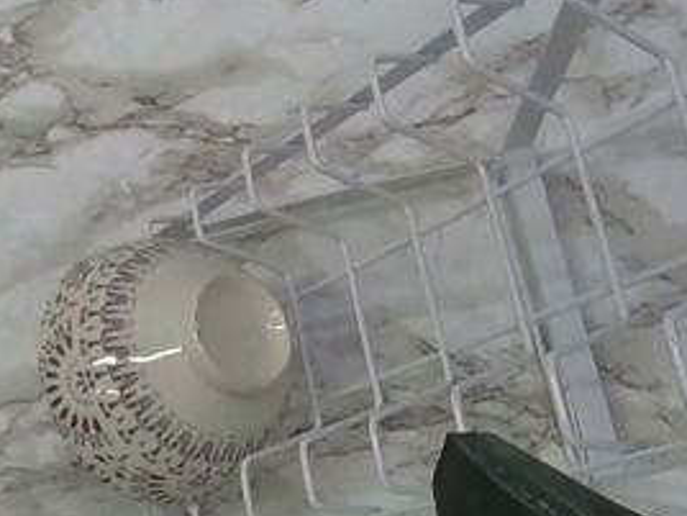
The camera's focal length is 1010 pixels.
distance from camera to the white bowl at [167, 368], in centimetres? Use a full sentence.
Looking through the camera, the white bowl at [167, 368] is about 36.7 cm away.

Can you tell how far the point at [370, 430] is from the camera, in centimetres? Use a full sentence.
The distance between the lens and the point at [370, 430] is 47.7 cm.

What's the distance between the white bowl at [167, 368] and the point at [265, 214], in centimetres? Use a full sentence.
A string stretched from the white bowl at [167, 368] to the point at [265, 214] would measure 15.6 cm.

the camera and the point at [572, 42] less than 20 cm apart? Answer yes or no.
no

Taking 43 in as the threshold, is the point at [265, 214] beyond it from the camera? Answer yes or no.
no

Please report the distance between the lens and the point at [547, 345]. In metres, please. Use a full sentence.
The distance from the camera to the point at [547, 345] is 0.479 m.

